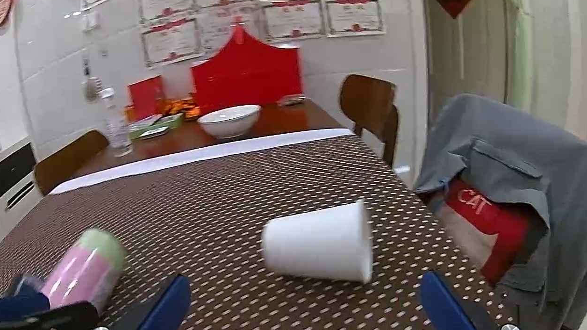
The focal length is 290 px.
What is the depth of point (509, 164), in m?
0.430
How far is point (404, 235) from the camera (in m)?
0.300
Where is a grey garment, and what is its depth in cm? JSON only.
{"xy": [515, 157], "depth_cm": 42.1}
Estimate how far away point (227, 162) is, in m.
0.551
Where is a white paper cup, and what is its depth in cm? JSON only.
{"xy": [325, 243], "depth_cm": 22.7}
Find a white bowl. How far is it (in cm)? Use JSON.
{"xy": [224, 123], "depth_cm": 67.7}
